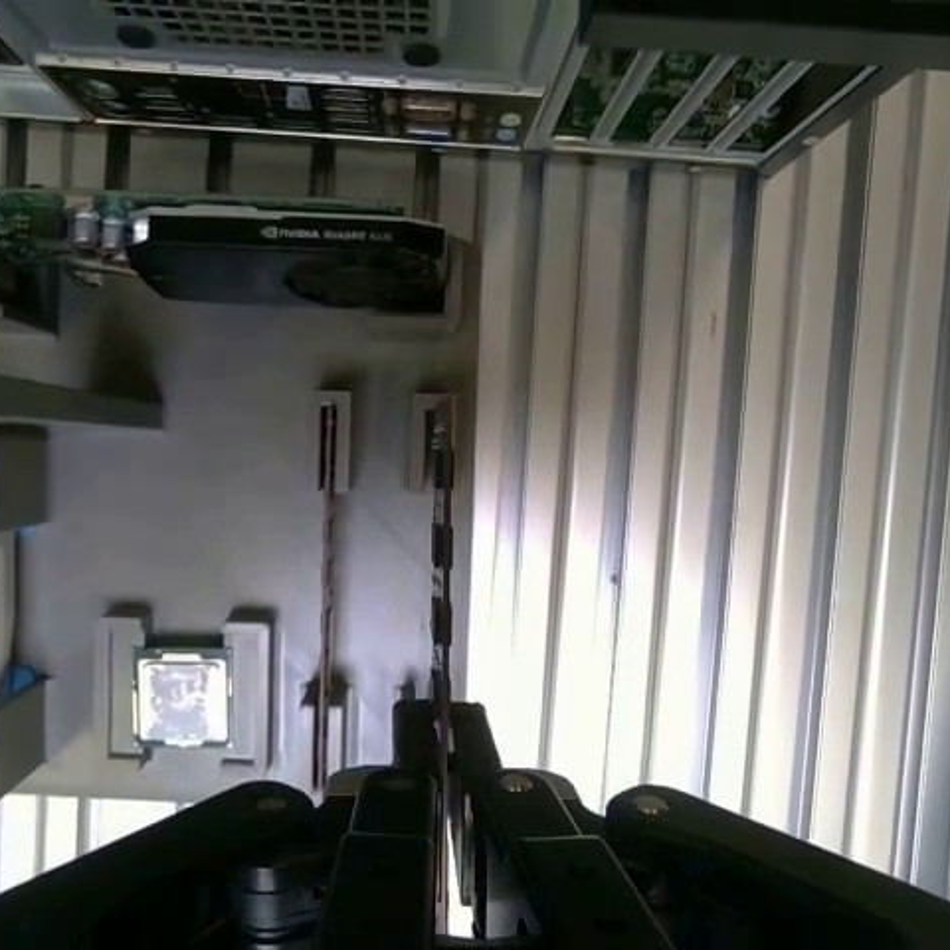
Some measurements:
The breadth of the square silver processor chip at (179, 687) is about 35 mm.
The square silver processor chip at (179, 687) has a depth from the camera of 286 mm.
